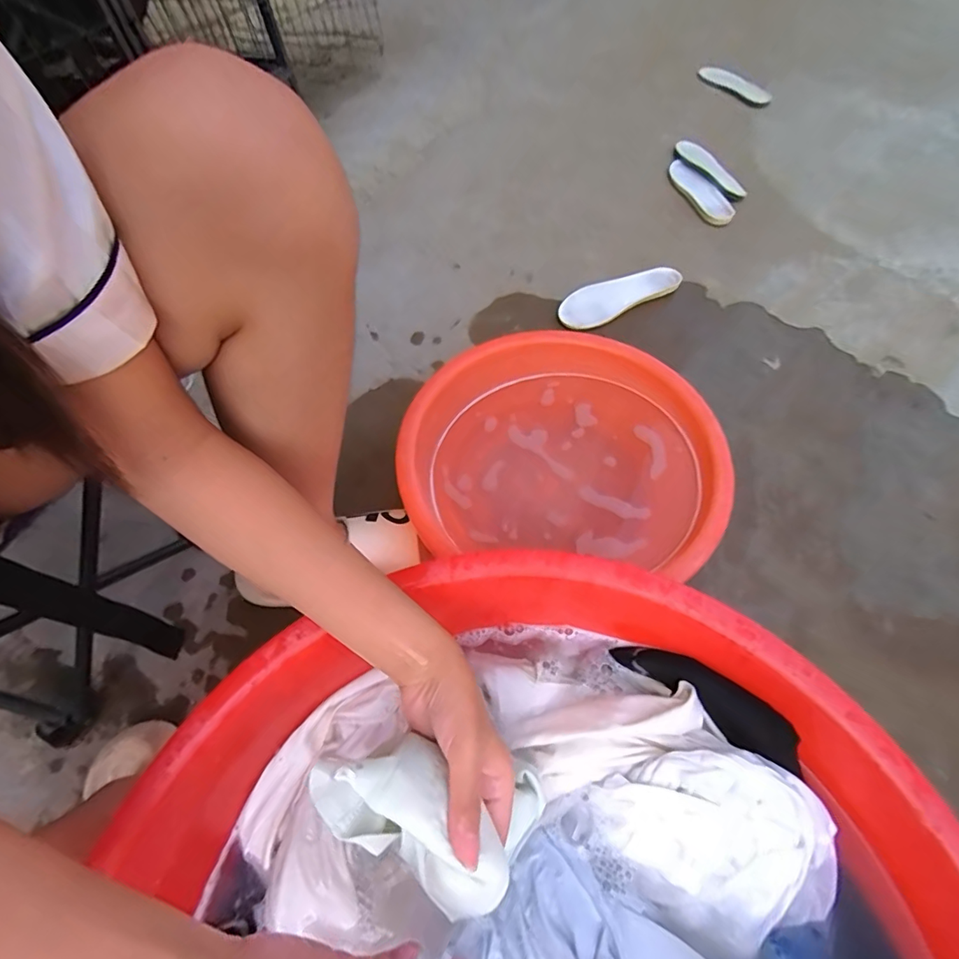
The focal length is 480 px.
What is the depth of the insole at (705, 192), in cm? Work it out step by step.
Edges: (672, 160), (728, 224)
Physical span: about 17.6 cm
Apparent span = sqrt((728 - 672)^2 + (224 - 160)^2) = 85 px
Depth = focal length * physical span / apparent span = 480 * 17.6 / 85 = 99.4 cm
